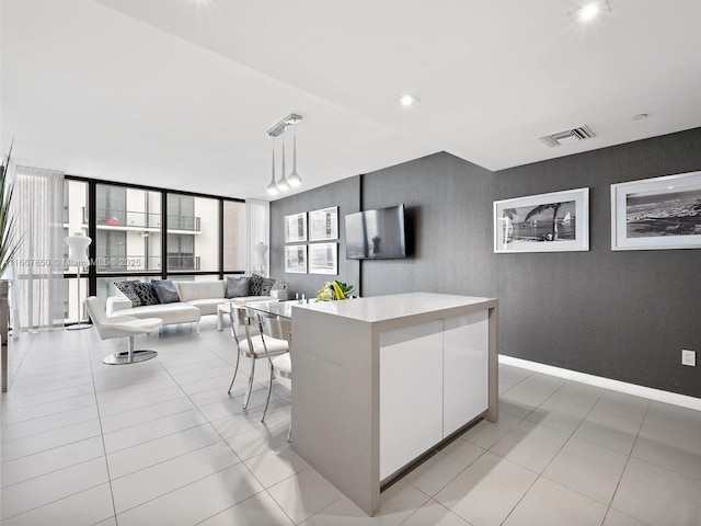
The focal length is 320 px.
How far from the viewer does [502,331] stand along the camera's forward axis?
378cm

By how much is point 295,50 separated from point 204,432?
7.95 feet

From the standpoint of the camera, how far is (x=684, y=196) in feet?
8.72

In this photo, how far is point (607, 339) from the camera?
306cm

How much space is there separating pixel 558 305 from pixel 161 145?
195 inches

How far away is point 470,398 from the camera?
7.14 feet

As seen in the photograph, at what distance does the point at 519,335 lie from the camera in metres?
3.65

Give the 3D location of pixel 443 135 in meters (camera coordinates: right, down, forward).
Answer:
(0.79, -1.10, 2.79)

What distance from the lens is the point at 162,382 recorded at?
3096 millimetres

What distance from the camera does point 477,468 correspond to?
1.84 m

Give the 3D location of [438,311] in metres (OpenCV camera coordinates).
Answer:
(0.50, 0.28, 1.84)

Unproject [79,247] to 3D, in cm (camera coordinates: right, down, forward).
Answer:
(-435, -25, 521)

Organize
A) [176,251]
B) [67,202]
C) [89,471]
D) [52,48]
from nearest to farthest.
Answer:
[89,471] < [52,48] < [67,202] < [176,251]

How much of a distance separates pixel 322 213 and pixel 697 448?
540 centimetres

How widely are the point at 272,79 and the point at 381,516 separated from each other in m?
2.91

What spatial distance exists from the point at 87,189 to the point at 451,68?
21.9ft

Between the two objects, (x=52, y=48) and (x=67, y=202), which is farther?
(x=67, y=202)

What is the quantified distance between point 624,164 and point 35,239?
785cm

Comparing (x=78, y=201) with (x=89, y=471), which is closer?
(x=89, y=471)

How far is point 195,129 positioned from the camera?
141 inches

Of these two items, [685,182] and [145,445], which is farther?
[685,182]

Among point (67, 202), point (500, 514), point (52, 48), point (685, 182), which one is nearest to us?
point (500, 514)

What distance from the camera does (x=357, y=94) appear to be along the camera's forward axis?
2166mm
